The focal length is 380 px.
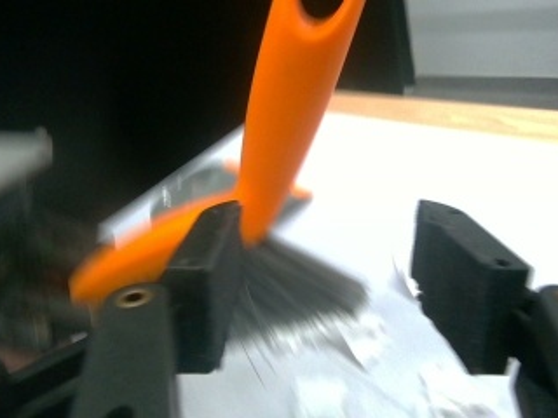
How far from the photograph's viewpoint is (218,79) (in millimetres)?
689

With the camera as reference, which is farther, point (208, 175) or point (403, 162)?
point (208, 175)

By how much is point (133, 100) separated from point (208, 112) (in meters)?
0.135

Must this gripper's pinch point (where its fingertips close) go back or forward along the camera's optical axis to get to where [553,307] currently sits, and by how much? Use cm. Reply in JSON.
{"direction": "back", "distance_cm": 5.1}

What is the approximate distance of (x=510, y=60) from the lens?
1.736 meters

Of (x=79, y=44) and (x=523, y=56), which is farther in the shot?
(x=523, y=56)

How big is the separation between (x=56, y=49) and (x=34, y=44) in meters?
0.026

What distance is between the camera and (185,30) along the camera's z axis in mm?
625

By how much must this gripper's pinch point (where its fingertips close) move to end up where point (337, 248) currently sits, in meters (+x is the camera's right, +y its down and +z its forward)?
(0.042, 0.031, 0.244)

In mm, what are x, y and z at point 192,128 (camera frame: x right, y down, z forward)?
(-152, -144, 679)

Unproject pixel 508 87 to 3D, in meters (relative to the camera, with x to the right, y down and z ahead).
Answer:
(1.100, -0.581, 1.761)

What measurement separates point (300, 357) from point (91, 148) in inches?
18.34

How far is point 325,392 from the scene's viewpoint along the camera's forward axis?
25.6 cm

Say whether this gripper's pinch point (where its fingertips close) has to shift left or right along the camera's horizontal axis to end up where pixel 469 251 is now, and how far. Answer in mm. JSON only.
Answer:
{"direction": "right", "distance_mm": 24}

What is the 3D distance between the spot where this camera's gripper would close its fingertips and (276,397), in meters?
0.199

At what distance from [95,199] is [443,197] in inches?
19.90

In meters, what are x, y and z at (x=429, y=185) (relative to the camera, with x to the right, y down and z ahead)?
(0.152, -0.024, 0.376)

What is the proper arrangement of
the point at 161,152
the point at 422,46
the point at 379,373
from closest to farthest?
1. the point at 379,373
2. the point at 161,152
3. the point at 422,46

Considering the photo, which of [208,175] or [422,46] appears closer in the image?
[208,175]

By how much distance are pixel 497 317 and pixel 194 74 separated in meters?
0.664

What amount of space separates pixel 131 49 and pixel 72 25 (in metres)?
0.082

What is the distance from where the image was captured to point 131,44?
0.578 meters

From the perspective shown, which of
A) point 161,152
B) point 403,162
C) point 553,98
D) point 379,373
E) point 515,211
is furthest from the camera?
point 553,98

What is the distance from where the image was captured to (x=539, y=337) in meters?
0.061

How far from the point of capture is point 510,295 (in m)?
0.068

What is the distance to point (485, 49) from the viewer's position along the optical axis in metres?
1.771

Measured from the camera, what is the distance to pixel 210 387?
0.951 ft
